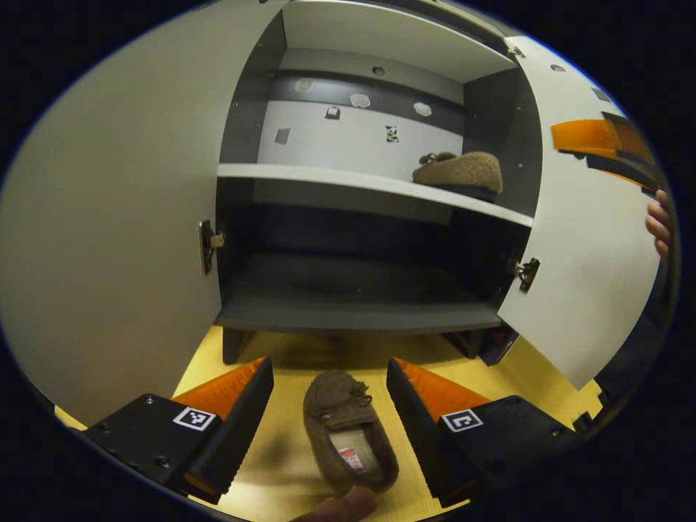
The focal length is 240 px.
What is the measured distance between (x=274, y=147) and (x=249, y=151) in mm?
87

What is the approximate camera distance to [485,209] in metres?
0.259

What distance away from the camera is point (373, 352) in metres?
0.391

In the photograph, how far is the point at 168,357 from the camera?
124 millimetres

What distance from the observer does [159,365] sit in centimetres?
10.8

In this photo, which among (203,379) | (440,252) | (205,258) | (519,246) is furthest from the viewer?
(440,252)

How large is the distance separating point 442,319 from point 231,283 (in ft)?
1.080

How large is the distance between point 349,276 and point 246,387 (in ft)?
1.102

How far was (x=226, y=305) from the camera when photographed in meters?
0.272

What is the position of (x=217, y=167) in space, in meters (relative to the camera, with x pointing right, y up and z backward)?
(-0.128, 0.107, -0.188)

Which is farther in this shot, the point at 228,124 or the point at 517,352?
the point at 517,352

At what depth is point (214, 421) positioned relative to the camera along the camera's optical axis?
0.057m

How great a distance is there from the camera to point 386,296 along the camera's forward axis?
0.371 m

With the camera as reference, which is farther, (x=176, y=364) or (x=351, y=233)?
(x=351, y=233)

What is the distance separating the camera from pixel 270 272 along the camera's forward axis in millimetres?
388

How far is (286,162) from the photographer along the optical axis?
0.434 m

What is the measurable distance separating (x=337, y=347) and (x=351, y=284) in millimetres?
134

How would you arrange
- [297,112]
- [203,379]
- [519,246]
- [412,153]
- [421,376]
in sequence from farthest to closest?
[412,153]
[297,112]
[519,246]
[203,379]
[421,376]

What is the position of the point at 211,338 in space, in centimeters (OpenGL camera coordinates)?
(-24.5, -16.1, -34.4)

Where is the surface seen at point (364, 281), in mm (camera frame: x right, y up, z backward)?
(30, -42, -414)

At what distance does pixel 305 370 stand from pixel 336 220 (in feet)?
1.130

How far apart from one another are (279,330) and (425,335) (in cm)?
33.4

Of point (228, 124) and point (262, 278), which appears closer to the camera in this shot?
point (228, 124)
